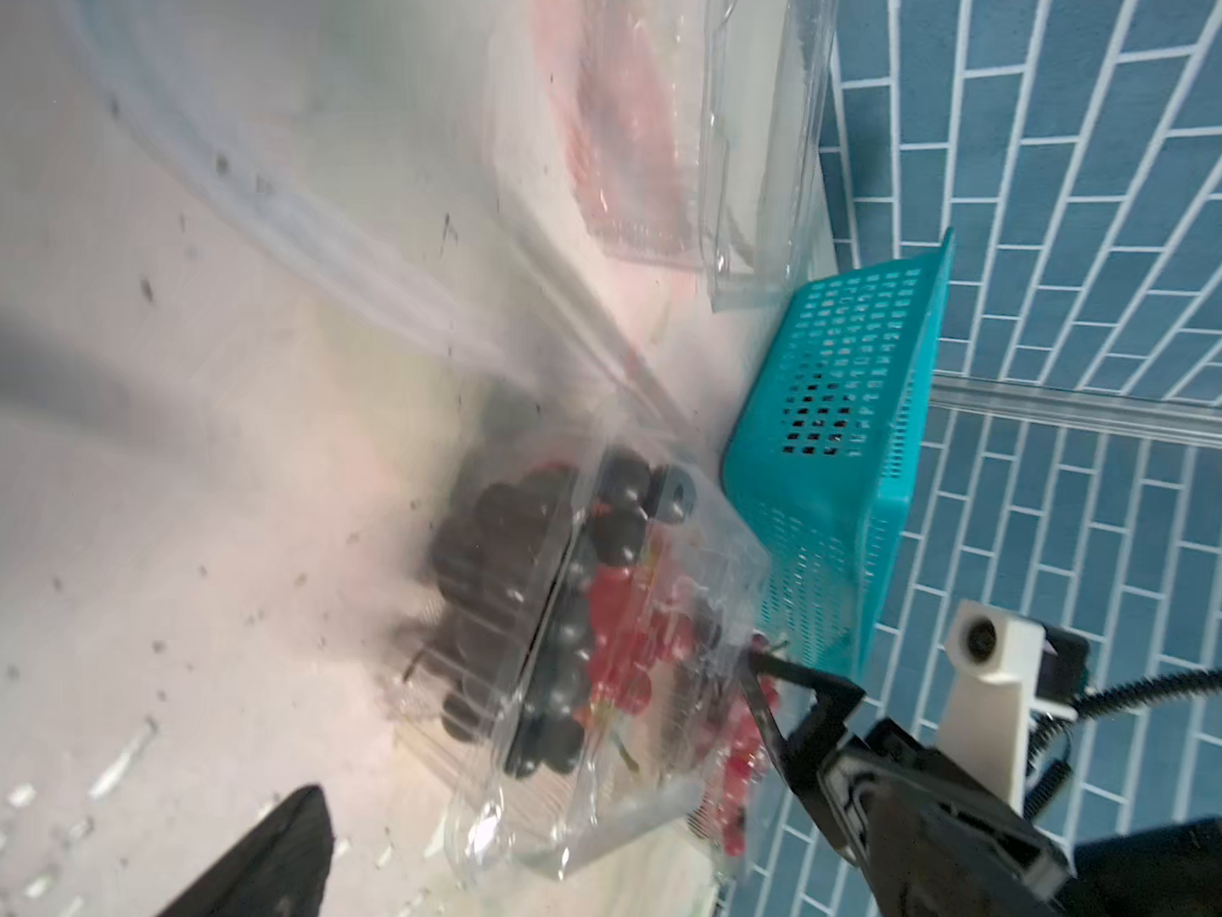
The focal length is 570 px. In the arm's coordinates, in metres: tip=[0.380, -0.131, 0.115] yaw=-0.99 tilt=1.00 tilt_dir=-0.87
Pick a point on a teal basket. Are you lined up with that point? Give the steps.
Teal basket: pixel (844, 414)
Going straight down, the gripper lands at: (262, 589)
Offset right in the image ≈ 0.325 m
Offset up in the image ≈ -0.026 m, after correcting for the viewing angle (in raw pixels, the point is above the landing spot)
Image right, in the arm's axes = (cos(yaw), sin(yaw)) = (cos(-0.99), sin(-0.99)) = (0.549, -0.836)
Image up, in the arm's axes = (-sin(yaw), cos(yaw)) = (0.836, 0.549)
Move = offset right × image right + offset up × image up = 0.325 × (0.549, -0.836) + (-0.026) × (0.836, 0.549) = (0.157, -0.286) m
New position = tip + move = (0.380, -0.131) + (0.157, -0.286) = (0.537, -0.417) m
Length of the move = √(0.157² + (-0.286)²) = 0.326 m
Lined up (within 0.02 m)? 0.326 ≥ 0.02, so no
